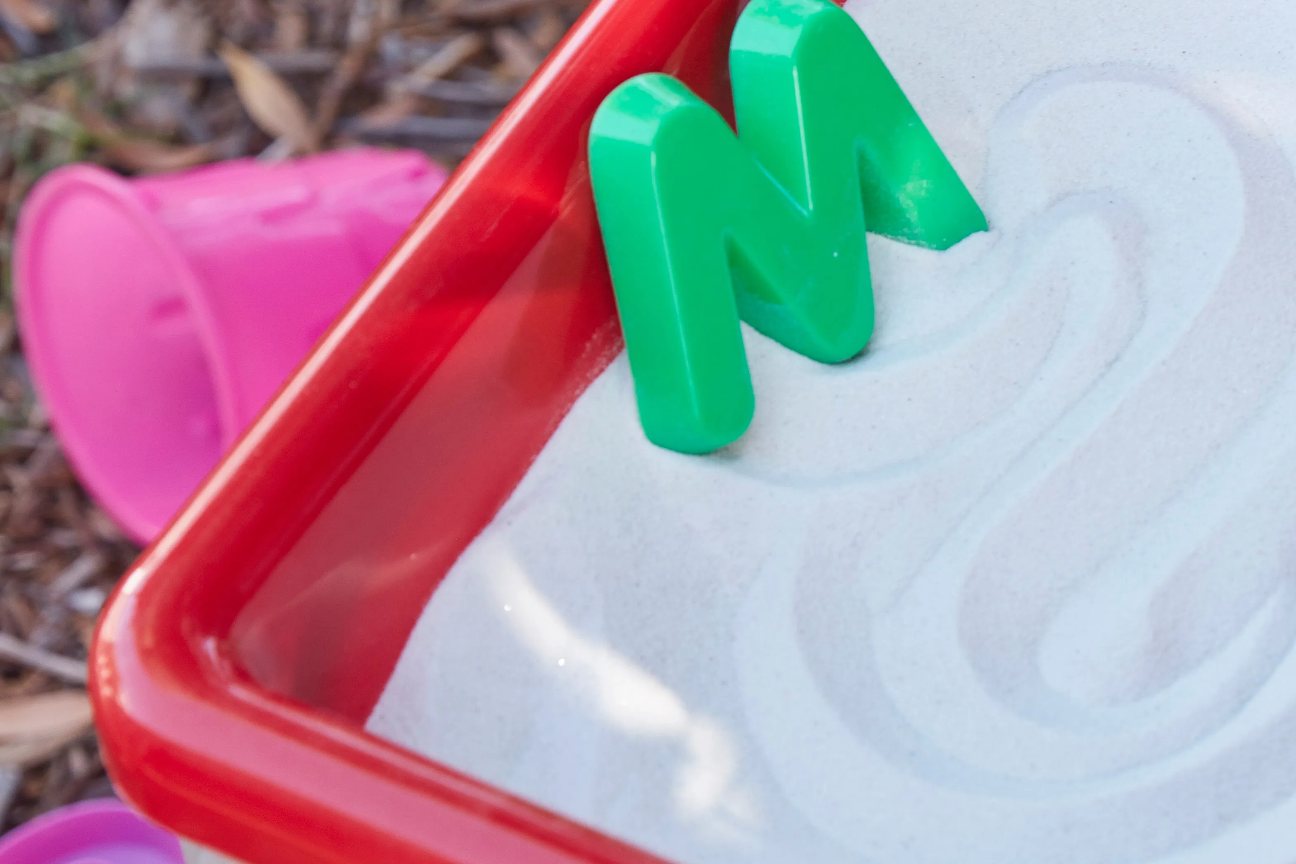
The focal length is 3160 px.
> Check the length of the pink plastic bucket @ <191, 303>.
17.1 centimeters.
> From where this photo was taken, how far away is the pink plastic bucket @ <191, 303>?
116.0 centimeters.
